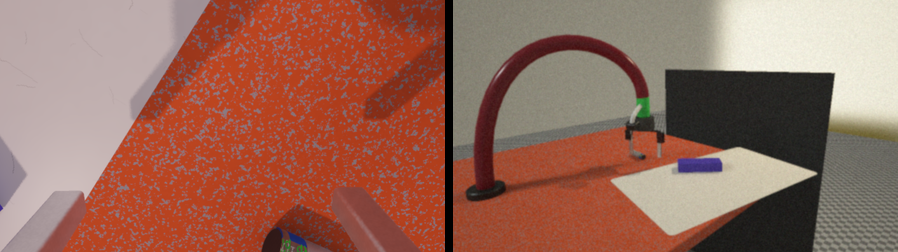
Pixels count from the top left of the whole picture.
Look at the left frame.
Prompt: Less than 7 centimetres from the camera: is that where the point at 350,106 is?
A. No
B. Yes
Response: A

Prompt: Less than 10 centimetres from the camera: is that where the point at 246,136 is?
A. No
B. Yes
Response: A

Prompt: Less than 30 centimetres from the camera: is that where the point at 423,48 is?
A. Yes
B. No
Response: A

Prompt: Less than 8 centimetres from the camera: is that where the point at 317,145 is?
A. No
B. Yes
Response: A

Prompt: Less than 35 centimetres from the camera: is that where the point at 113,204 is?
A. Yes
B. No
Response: A

